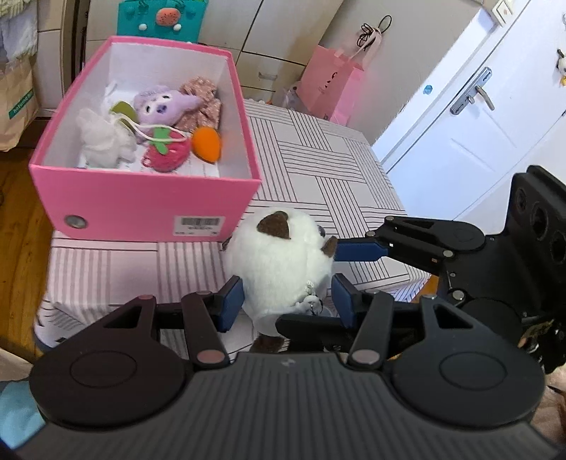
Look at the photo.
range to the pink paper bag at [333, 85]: 887 millimetres
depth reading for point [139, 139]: 312 millimetres
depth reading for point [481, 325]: 63 millimetres
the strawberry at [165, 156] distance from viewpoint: 293 millimetres
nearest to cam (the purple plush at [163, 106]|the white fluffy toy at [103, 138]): the white fluffy toy
